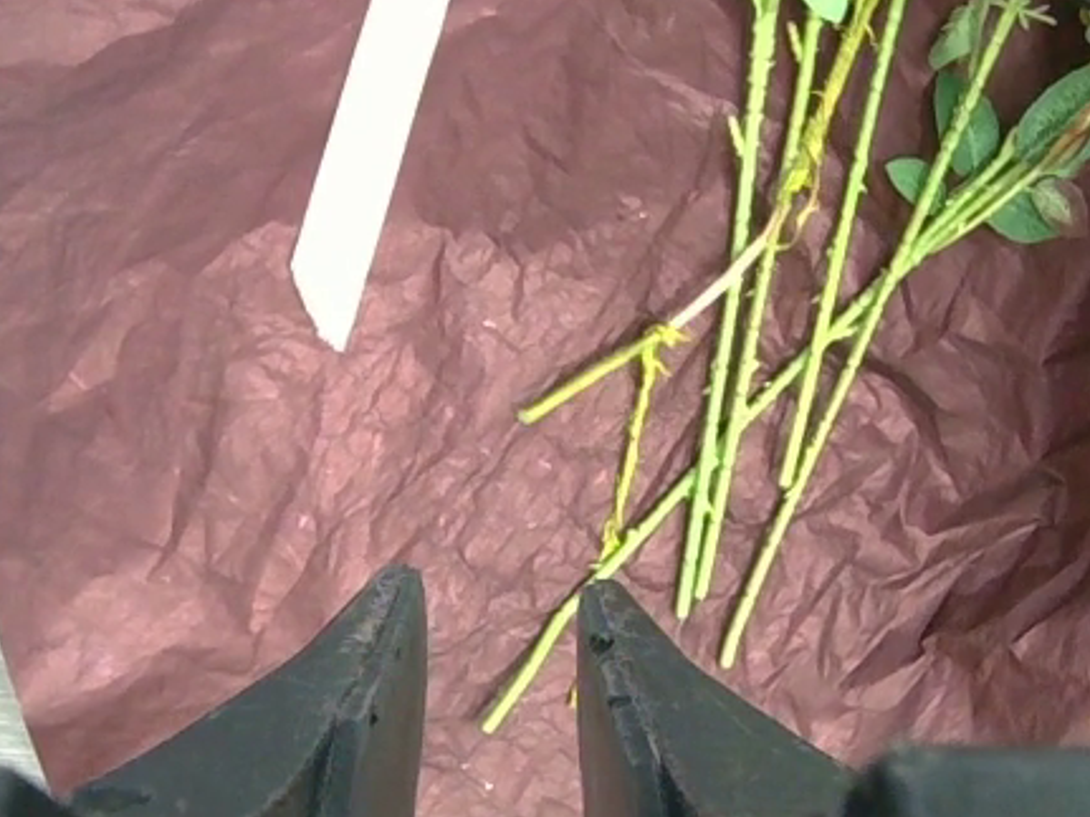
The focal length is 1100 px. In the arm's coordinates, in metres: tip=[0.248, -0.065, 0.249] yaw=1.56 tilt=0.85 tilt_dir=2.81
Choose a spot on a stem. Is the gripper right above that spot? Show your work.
Stem: pixel (1007, 16)
Where the gripper would land: (271, 459)
Error right in the picture ≈ 0.267 m
Error up in the picture ≈ 0.162 m
Picture right, in the arm's axes = (cos(yaw), sin(yaw)) = (cos(1.56), sin(1.56)) = (0.011, 1.000)
Picture up, in the arm's axes = (-sin(yaw), cos(yaw)) = (-1.000, 0.011)
Move = error right × picture right + error up × picture up = 0.267 × (0.011, 1.000) + 0.162 × (-1.000, 0.011) = (-0.159, 0.269) m
New position = tip + move = (0.248, -0.065) + (-0.159, 0.269) = (0.089, 0.204) m
Length of the move = √((-0.159)² + 0.269²) = 0.312 m
Lined up (within 0.02 m)? 0.312 ≥ 0.02, so no
